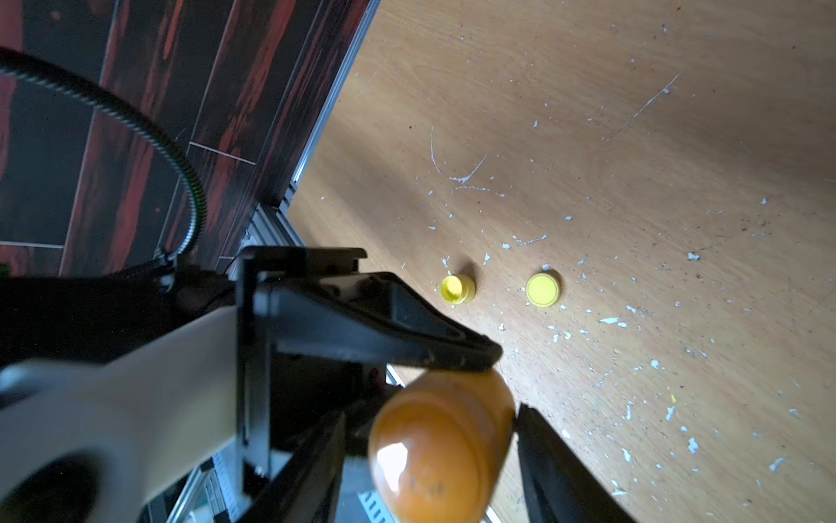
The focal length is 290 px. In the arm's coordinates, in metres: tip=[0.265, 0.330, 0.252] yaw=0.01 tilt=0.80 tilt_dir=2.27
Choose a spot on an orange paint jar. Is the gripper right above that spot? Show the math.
Orange paint jar: pixel (440, 448)
Spot straight below the gripper: (424, 425)
Offset right in the image ≈ 0.017 m
Offset up in the image ≈ 0.005 m, after correcting for the viewing angle (in raw pixels, the point is below the landing spot)
Image right, in the arm's axes = (cos(yaw), sin(yaw)) = (cos(0.01), sin(0.01)) = (1.000, 0.010)
Image up, in the arm's axes = (-sin(yaw), cos(yaw)) = (-0.010, 1.000)
Move = offset right * image right + offset up * image up = 0.017 * (1.000, 0.010) + 0.005 * (-0.010, 1.000) = (0.017, 0.005) m
New position = tip + move = (0.265, 0.330) + (0.017, 0.005) = (0.282, 0.335) m
Length of the move = sqrt(0.017^2 + 0.005^2) = 0.018 m
Lined up (within 0.02 m)? 0.018 < 0.02, so yes
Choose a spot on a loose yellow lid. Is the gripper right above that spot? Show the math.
Loose yellow lid: pixel (542, 290)
Spot straight below the gripper: (424, 425)
Offset right in the image ≈ -0.010 m, after correcting for the viewing angle (in raw pixels, the point is right of the landing spot)
Offset up in the image ≈ 0.047 m
Image right, in the arm's axes = (cos(yaw), sin(yaw)) = (cos(0.01), sin(0.01)) = (1.000, 0.010)
Image up, in the arm's axes = (-sin(yaw), cos(yaw)) = (-0.010, 1.000)
Move = offset right * image right + offset up * image up = -0.010 * (1.000, 0.010) + 0.047 * (-0.010, 1.000) = (-0.010, 0.047) m
New position = tip + move = (0.265, 0.330) + (-0.010, 0.047) = (0.255, 0.377) m
Length of the move = sqrt((-0.010)^2 + 0.047^2) = 0.048 m
Lined up (within 0.02 m)? 0.048 >= 0.02, so no
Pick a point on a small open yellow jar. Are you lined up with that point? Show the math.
Small open yellow jar: pixel (457, 288)
Spot straight below the gripper: (424, 425)
Offset right in the image ≈ -0.100 m, after correcting for the viewing angle (in raw pixels, the point is right of the landing spot)
Offset up in the image ≈ 0.049 m
Image right, in the arm's axes = (cos(yaw), sin(yaw)) = (cos(0.01), sin(0.01)) = (1.000, 0.010)
Image up, in the arm's axes = (-sin(yaw), cos(yaw)) = (-0.010, 1.000)
Move = offset right * image right + offset up * image up = -0.100 * (1.000, 0.010) + 0.049 * (-0.010, 1.000) = (-0.100, 0.048) m
New position = tip + move = (0.265, 0.330) + (-0.100, 0.048) = (0.165, 0.378) m
Length of the move = sqrt((-0.100)^2 + 0.048^2) = 0.111 m
Lined up (within 0.02 m)? 0.111 >= 0.02, so no
